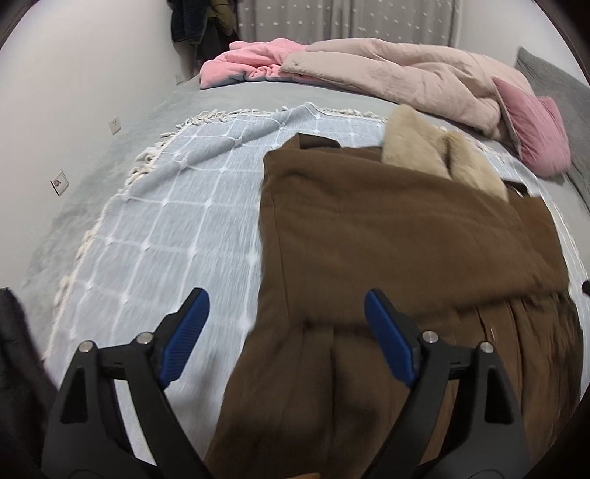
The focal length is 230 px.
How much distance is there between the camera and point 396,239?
8.28 inches

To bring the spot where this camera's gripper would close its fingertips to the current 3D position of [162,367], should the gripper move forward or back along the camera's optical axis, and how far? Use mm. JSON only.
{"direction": "back", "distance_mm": 71}

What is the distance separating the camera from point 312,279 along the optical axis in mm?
188

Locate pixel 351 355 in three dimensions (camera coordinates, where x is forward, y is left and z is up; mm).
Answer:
(151, -49, -90)

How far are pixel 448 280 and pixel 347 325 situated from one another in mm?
114

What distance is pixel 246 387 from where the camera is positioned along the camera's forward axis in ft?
0.445

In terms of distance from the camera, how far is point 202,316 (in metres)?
0.101

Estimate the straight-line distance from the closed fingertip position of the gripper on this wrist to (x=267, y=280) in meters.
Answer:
0.060

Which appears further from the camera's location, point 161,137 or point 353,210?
point 161,137

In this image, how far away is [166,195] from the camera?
283mm

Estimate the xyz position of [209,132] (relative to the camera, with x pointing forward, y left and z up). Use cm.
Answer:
(40.3, 15.8, 21.0)

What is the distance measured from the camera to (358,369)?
14.3 cm

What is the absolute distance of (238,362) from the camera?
149 millimetres

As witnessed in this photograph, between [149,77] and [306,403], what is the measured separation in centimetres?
170.7

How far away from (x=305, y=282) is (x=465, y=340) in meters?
0.167

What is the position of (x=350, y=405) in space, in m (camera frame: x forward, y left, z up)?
(0.124, -0.045, -0.120)

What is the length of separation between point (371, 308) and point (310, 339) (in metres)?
0.077

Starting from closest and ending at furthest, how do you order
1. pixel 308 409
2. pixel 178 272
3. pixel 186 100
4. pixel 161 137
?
pixel 308 409 < pixel 178 272 < pixel 161 137 < pixel 186 100

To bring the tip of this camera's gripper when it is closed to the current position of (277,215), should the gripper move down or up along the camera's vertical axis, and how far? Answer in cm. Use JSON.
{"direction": "up", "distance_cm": 5.6}

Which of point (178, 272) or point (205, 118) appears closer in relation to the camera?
point (178, 272)

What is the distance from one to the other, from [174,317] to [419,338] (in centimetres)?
10.0

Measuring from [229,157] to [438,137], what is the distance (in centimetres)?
36.8

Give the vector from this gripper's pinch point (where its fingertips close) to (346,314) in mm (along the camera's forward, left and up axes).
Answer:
(40, -47, -28)

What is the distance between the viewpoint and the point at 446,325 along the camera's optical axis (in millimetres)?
157

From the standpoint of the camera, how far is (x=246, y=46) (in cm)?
65.8

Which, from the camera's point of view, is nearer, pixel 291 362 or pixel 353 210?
pixel 291 362

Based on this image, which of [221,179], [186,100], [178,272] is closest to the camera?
[178,272]
